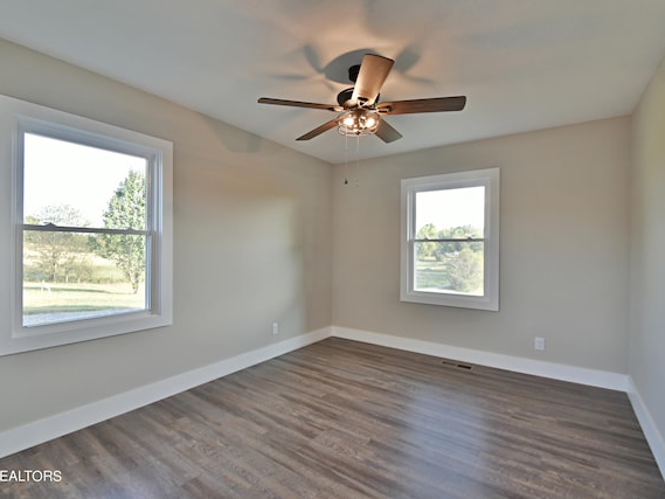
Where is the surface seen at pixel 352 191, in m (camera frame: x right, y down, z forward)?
(0.28, -0.83, 4.81)

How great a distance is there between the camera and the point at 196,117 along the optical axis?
10.4 feet

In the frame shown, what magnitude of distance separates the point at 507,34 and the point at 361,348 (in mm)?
3534

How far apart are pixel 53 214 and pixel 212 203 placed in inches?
49.5

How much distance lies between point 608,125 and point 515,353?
2.39 m

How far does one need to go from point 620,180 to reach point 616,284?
3.16 ft

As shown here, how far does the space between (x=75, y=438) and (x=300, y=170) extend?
3.42 meters

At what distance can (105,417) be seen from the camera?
2525mm

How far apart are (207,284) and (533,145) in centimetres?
361

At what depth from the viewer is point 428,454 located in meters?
2.17

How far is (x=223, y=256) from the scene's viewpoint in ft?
11.3

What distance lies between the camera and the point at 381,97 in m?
2.77

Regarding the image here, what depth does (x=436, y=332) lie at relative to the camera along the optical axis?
4.11 metres

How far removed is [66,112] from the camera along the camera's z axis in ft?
7.65

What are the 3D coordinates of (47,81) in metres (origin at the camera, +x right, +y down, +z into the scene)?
(-1.91, -1.13, 2.25)

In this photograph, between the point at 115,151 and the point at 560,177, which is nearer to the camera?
the point at 115,151

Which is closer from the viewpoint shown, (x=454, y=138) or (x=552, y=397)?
(x=552, y=397)

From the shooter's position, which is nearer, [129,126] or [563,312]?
[129,126]

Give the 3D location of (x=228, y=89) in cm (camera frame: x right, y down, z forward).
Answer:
(-83, -127, 268)

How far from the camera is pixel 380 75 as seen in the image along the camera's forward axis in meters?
1.94

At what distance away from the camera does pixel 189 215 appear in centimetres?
313

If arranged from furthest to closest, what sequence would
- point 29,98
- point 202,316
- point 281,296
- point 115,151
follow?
point 281,296 → point 202,316 → point 115,151 → point 29,98

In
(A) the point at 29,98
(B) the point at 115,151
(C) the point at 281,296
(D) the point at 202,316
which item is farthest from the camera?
(C) the point at 281,296
